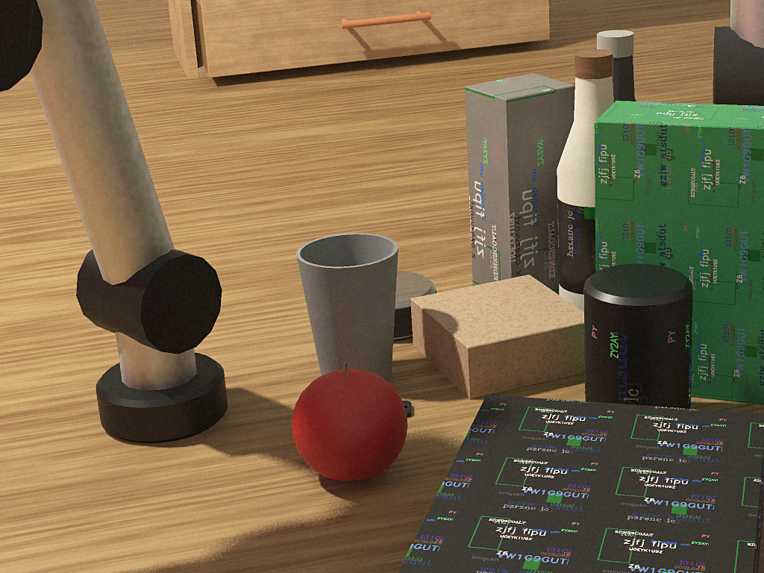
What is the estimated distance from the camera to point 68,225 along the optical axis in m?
1.53

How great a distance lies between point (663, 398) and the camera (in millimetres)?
965

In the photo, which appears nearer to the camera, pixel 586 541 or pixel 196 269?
pixel 586 541

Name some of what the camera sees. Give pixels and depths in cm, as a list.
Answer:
- can [639, 336]: 94.7 cm

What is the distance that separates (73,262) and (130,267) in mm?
441

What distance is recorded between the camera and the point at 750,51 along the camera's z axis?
4.831 feet

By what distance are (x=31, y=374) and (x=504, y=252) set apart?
40.7cm

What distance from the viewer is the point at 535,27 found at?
219.5 cm

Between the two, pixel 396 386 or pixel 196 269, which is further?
pixel 396 386

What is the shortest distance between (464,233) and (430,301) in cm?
29.5

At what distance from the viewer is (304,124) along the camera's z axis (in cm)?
187.5

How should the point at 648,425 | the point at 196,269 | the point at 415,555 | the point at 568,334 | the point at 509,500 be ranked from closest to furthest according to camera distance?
the point at 415,555, the point at 509,500, the point at 648,425, the point at 196,269, the point at 568,334

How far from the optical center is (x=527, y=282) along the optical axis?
116.5 centimetres

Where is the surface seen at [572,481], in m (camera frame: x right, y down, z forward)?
(0.112, 0.115, 0.828)

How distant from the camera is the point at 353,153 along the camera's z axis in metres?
1.73

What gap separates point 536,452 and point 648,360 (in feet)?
0.44

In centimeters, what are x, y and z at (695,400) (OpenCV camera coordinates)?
(23.2, 8.4, 103.9)

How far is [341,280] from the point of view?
3.423ft
